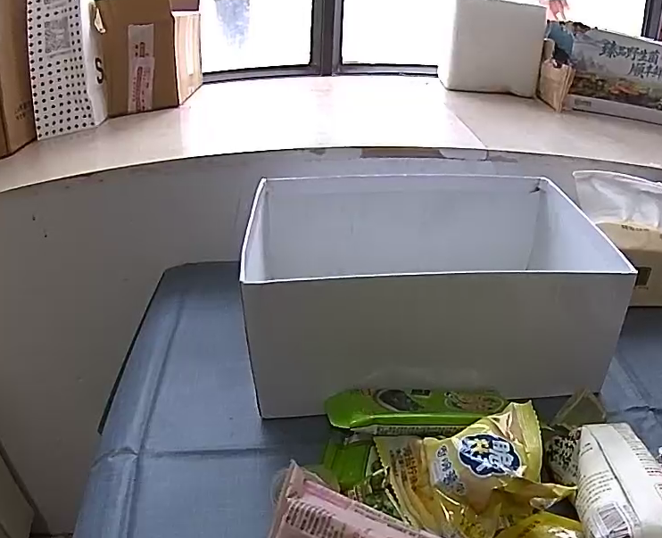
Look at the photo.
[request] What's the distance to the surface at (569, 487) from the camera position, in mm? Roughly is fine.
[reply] 285 mm
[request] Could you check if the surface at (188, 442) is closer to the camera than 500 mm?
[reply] yep
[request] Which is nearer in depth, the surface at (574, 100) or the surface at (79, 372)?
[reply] the surface at (79, 372)
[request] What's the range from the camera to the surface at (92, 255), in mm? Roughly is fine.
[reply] 638 mm
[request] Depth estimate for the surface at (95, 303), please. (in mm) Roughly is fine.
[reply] 669 mm
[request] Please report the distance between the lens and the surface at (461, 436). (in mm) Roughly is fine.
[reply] 297 mm
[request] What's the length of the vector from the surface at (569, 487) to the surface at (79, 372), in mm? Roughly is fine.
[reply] 664 mm
